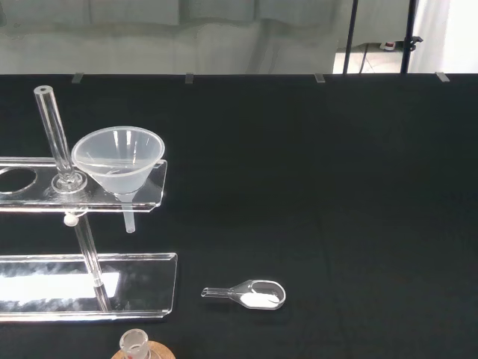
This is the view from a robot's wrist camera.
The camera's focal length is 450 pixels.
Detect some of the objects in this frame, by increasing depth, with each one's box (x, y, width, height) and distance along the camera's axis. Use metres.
1. clear plastic funnel: [72, 126, 93, 107], 0.502 m
2. clear glass scoop: [202, 280, 84, 30], 0.581 m
3. clear acrylic funnel stand: [0, 86, 177, 236], 0.598 m

